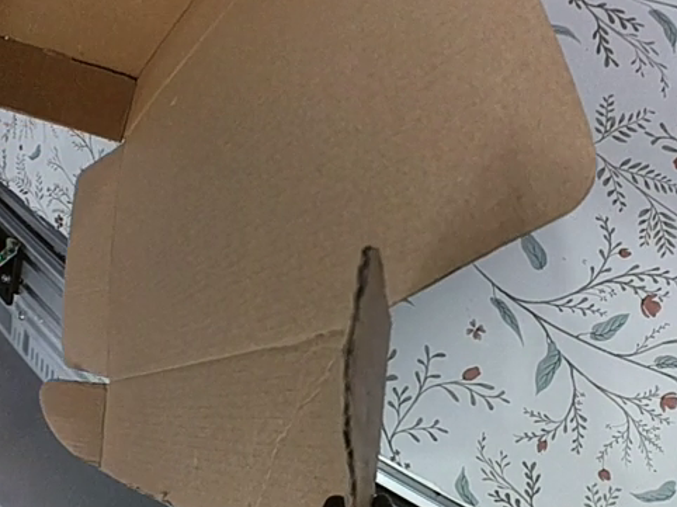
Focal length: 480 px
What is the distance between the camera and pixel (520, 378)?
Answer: 0.248 m
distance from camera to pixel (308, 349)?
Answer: 0.153 m
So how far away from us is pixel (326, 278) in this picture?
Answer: 0.153 m
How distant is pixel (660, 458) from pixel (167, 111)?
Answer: 0.353 m
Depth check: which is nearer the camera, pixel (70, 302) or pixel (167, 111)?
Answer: Pixel (167, 111)
